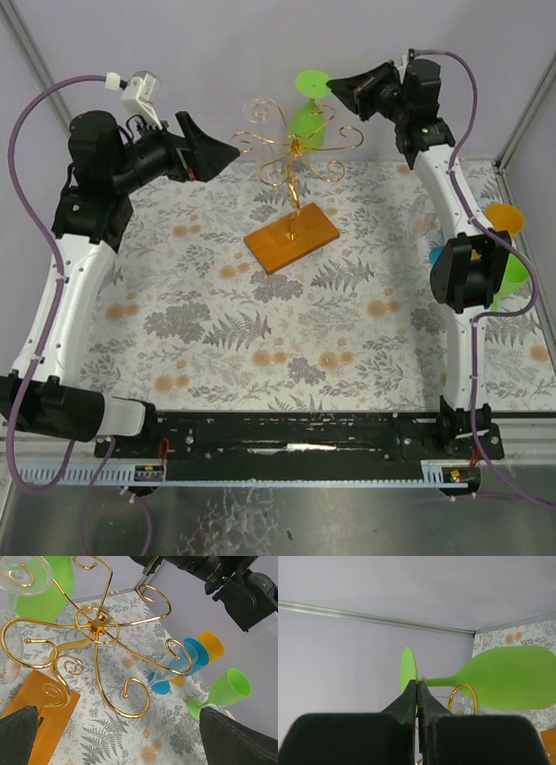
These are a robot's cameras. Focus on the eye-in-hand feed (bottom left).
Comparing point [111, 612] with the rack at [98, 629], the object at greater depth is point [111, 612].
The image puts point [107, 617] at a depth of 31.1 cm.
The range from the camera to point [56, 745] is 51.3 cm.
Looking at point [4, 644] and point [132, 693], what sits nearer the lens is point [4, 644].
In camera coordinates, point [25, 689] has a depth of 54.4 cm.
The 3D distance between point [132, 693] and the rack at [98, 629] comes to 41.9 cm.
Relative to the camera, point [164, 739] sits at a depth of 68.3 cm.
